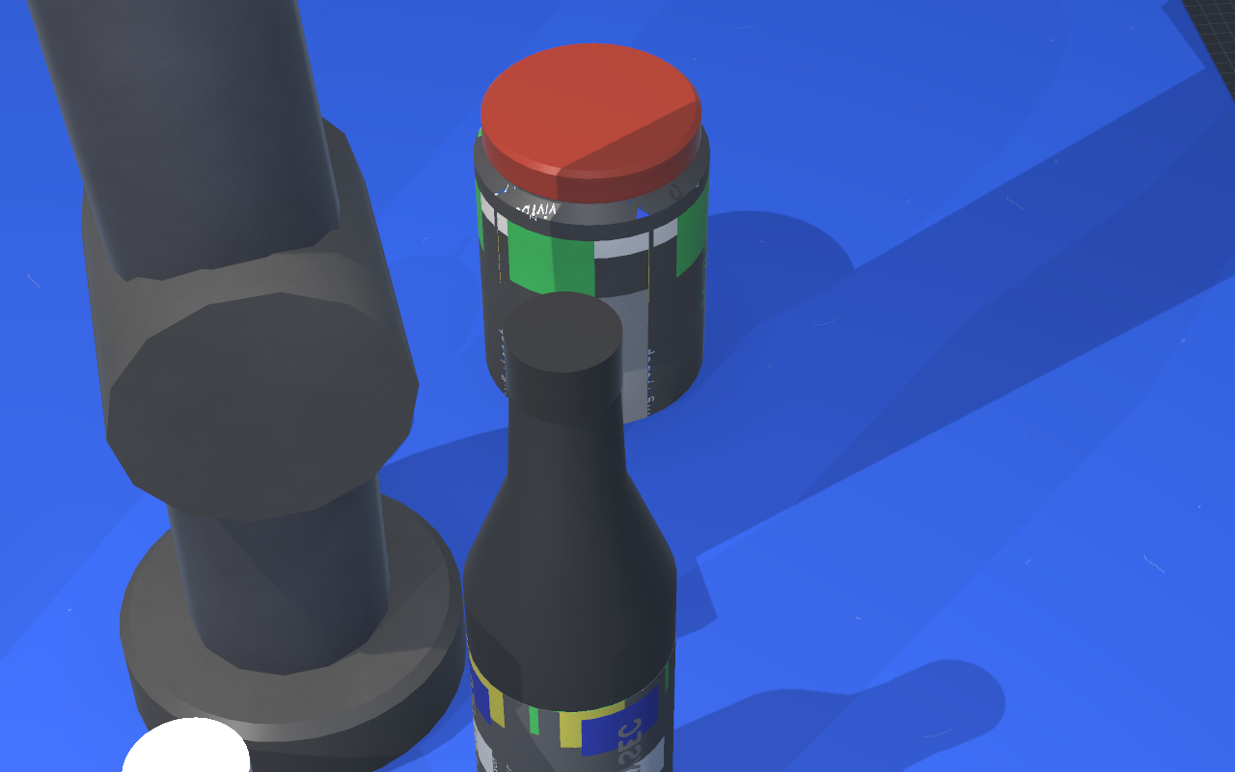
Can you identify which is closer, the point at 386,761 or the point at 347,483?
the point at 347,483

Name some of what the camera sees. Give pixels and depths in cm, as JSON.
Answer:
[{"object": "bottle", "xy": [569, 565], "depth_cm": 59.4}]

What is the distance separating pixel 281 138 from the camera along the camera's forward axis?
0.596 metres

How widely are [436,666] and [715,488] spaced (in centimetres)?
14.9

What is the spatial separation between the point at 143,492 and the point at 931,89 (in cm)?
40.6

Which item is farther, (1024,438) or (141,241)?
(1024,438)

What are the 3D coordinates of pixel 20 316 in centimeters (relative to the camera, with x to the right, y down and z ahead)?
(-24.2, -2.8, 91.1)

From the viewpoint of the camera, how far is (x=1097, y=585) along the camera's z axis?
0.806m

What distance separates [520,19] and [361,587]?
1.351ft

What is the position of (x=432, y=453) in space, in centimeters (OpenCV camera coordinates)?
(-7.0, 2.6, 85.5)

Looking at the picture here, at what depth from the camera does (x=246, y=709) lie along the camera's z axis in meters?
0.724

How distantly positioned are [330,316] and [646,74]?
0.790ft

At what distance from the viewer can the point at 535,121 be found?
2.615ft

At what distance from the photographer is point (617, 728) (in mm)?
632

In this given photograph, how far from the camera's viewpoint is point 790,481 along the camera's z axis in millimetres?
844

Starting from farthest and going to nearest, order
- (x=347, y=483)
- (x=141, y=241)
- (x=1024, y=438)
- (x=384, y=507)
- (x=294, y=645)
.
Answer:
(x=1024, y=438)
(x=384, y=507)
(x=294, y=645)
(x=347, y=483)
(x=141, y=241)

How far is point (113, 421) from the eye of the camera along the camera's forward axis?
0.620 meters

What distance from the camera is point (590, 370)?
0.554m
